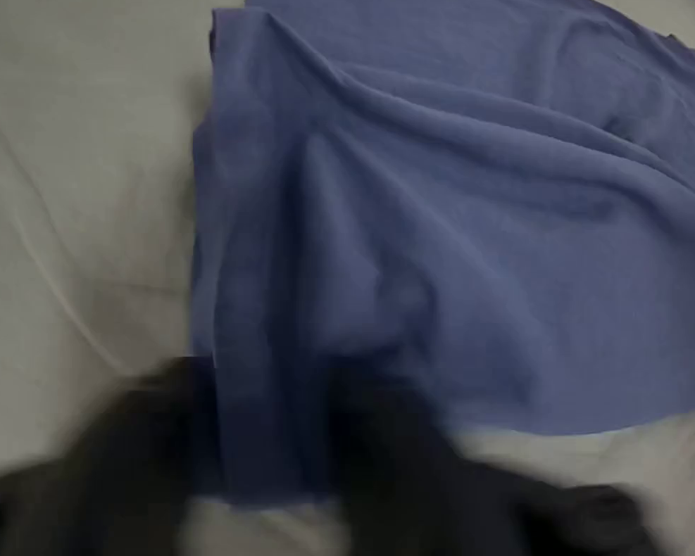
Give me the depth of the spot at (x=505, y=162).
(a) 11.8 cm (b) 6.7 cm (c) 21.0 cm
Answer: (c)
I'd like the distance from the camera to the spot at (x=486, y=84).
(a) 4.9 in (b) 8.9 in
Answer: (b)
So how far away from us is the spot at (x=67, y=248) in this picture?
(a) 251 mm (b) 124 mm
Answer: (b)
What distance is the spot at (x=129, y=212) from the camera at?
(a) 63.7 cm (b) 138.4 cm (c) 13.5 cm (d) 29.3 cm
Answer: (c)
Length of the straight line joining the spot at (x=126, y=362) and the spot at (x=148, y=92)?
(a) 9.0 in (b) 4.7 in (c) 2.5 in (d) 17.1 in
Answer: (b)
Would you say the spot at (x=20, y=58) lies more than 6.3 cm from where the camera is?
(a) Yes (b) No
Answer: (a)
